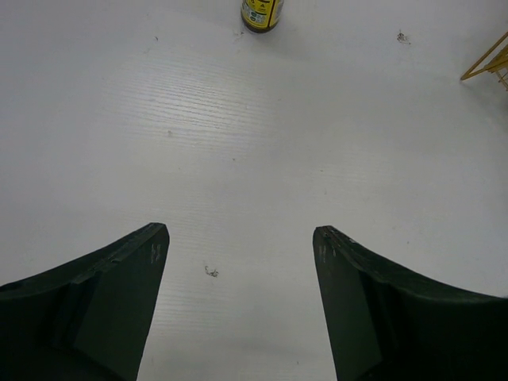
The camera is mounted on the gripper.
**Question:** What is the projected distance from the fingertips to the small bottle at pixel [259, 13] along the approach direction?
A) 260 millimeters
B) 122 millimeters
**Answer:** A

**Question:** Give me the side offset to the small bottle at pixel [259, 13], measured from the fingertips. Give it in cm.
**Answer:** 1.3 centimeters to the right.

